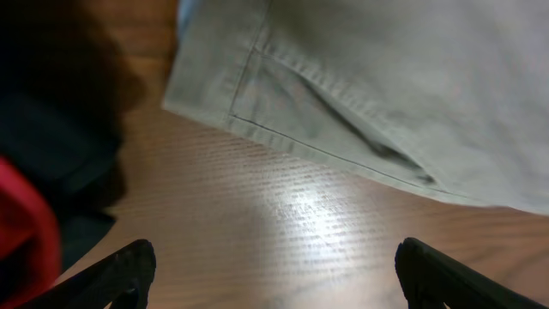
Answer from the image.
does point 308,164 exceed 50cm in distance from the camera no
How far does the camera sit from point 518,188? Roughly 20.3cm from the viewpoint.
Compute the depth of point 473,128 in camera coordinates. 18.6cm from the camera.
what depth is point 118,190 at It's 19.4cm away.
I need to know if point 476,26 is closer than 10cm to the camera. no
